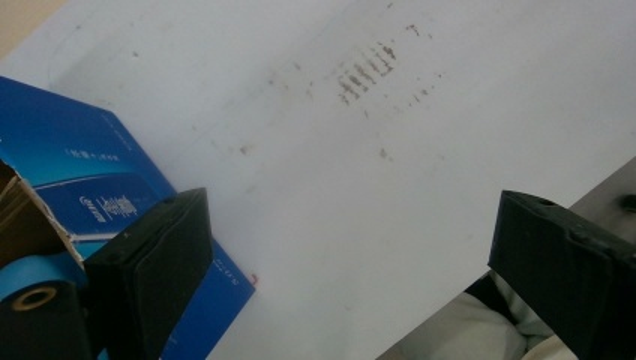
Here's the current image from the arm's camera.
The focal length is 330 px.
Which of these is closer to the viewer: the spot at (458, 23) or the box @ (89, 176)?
box @ (89, 176)
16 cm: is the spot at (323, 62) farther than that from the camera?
Yes.
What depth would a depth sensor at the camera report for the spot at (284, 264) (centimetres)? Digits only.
34.1
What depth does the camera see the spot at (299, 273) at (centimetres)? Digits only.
34.1
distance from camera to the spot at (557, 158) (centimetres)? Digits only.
32.5
